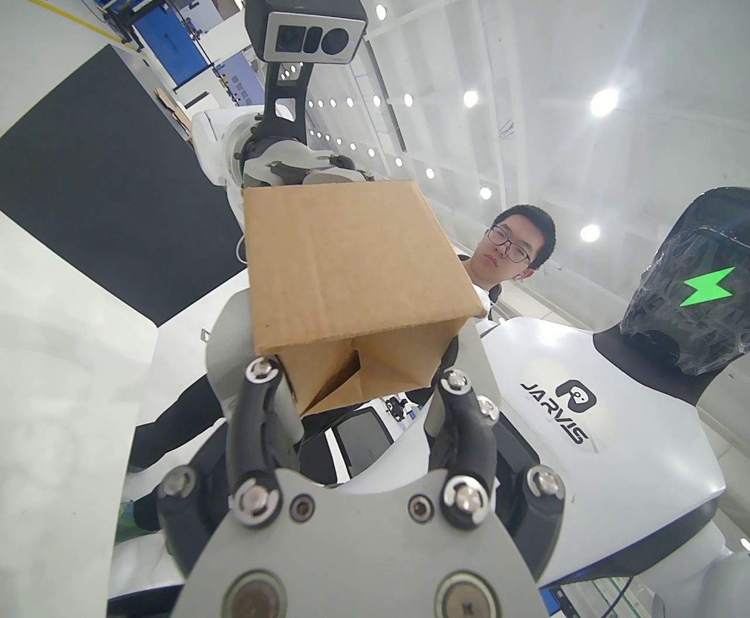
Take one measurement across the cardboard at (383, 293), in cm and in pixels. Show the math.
Actual size ≈ 7.3 cm
Endpoints: (251, 303), (473, 287)
Size in pixels = √((473 − 251)² + (303 − 287)²) = 223 px
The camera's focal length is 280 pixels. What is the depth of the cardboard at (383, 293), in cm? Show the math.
Distance = focal length × actual size ÷ size in pixels = 280 × 7.3 ÷ 223 = 9.2 cm
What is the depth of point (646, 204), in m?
2.763
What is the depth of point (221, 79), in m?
5.113
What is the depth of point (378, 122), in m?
6.040
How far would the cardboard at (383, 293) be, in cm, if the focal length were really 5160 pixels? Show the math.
Distance = focal length × actual size ÷ size in pixels = 5160 × 7.3 ÷ 223 = 168.9 cm
